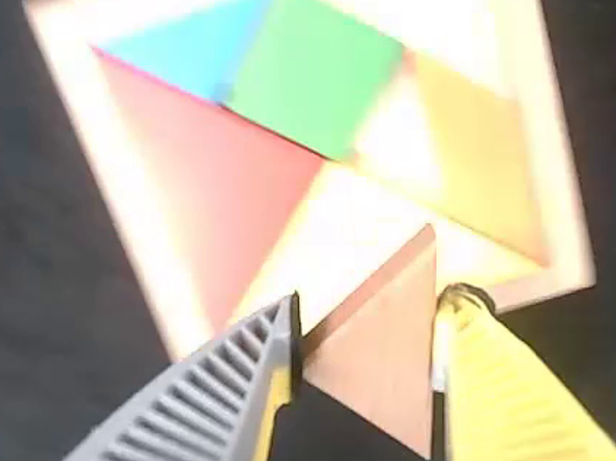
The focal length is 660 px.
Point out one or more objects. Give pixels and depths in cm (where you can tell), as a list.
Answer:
- big red triangle (216, 180): 18.7 cm
- cyan triangle (197, 47): 17.5 cm
- brown triangle (383, 362)
- green square (313, 70): 17.4 cm

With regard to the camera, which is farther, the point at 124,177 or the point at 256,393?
the point at 124,177

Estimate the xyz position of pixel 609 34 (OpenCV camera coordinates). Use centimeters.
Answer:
(7.9, -5.1, 17.0)

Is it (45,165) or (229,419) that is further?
(45,165)

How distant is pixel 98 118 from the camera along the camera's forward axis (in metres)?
0.183

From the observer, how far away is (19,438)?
21.7 centimetres

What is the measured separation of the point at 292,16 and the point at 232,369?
0.326 ft

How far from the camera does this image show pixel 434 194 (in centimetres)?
18.5

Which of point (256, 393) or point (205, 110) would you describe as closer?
point (256, 393)

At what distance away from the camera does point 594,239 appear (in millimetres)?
189

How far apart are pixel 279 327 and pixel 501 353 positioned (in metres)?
0.037

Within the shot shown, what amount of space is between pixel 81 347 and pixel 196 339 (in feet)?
0.113

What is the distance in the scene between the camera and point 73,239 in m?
0.195

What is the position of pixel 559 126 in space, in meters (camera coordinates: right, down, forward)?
(0.068, -0.028, 0.176)

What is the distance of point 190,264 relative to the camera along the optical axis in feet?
0.640

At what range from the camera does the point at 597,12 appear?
0.168 meters

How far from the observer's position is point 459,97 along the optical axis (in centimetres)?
17.6

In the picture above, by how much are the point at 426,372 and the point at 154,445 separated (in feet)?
0.164
